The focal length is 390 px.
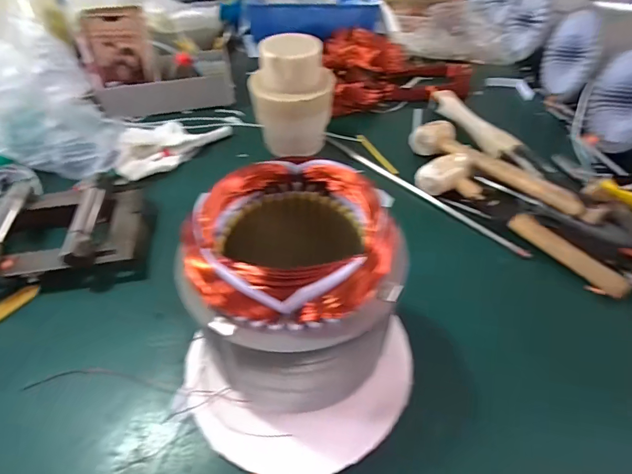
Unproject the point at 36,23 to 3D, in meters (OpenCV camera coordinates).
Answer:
(-0.446, -0.341, 0.617)

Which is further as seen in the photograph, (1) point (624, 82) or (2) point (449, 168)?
(1) point (624, 82)

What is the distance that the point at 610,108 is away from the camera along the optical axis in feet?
1.98

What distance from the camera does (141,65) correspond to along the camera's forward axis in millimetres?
645

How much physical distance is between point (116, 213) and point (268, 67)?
0.27 meters

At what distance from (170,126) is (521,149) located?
1.687 feet

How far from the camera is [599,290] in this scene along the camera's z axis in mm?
406

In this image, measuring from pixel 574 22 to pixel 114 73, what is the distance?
0.79m

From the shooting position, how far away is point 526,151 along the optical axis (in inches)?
21.27

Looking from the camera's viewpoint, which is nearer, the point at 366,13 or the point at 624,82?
the point at 624,82

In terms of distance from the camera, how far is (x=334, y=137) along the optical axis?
62.4 centimetres

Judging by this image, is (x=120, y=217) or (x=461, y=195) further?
(x=461, y=195)

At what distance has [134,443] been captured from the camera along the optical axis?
1.284ft

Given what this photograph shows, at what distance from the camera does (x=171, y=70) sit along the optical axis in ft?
2.19

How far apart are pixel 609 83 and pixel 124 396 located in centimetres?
80.0

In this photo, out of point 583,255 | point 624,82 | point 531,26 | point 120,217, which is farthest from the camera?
point 531,26

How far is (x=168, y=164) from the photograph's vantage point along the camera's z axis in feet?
1.87

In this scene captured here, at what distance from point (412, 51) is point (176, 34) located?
18.69 inches

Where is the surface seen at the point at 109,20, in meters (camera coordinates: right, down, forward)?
(-0.324, -0.341, 0.607)

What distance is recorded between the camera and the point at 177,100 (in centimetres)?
67.8

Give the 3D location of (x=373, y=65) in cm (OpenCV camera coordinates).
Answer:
(11.7, -34.7, 78.4)

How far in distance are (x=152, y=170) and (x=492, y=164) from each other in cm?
47.1

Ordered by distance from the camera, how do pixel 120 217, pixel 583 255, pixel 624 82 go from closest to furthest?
pixel 583 255, pixel 120 217, pixel 624 82
